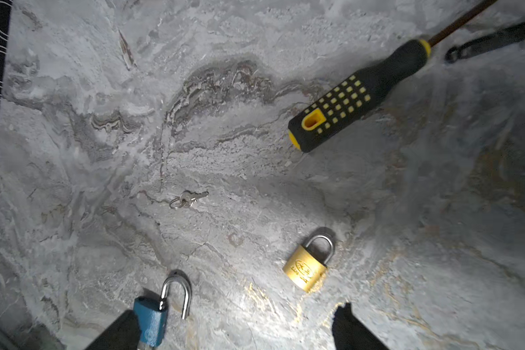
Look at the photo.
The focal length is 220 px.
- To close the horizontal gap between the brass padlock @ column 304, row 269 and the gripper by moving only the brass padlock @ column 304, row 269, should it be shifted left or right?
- Left.
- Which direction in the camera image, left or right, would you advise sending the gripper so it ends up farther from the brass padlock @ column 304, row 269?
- Left.
